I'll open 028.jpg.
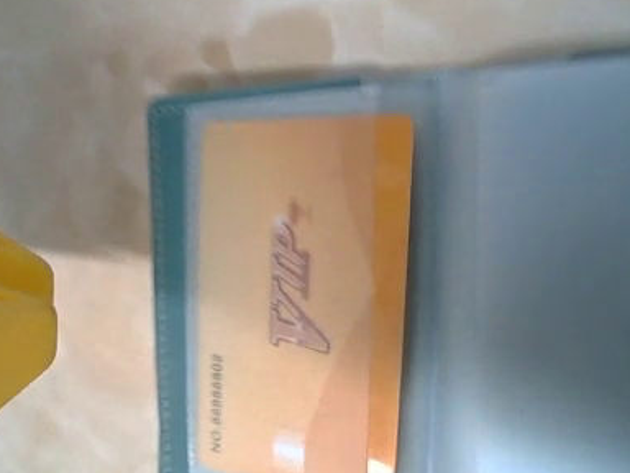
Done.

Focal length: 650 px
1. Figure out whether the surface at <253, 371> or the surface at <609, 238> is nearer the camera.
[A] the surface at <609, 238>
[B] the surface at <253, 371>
[A]
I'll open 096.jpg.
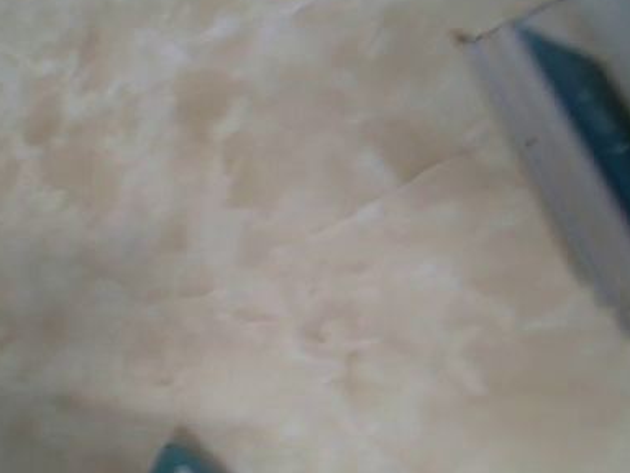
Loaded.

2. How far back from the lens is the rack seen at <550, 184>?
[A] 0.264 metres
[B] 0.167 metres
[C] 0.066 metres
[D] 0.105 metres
[B]
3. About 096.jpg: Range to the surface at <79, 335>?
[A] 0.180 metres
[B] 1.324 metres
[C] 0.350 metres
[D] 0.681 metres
[C]
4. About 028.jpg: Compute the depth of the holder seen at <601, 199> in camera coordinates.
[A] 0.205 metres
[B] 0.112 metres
[B]
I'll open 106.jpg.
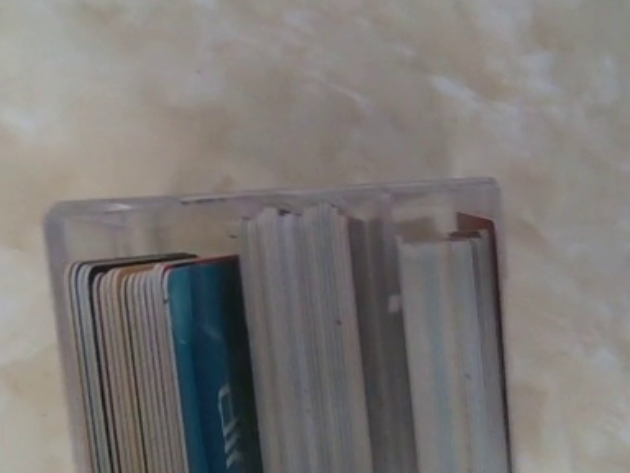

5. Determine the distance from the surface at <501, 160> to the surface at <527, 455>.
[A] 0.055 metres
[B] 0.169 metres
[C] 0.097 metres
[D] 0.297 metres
[C]
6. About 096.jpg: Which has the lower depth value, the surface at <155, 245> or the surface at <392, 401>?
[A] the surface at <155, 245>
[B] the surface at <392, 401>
[B]
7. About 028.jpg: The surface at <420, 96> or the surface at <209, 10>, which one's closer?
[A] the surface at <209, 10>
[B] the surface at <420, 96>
[B]
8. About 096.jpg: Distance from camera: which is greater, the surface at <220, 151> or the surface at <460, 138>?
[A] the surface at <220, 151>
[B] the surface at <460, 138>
[A]
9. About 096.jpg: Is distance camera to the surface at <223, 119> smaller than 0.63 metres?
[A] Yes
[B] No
[A]
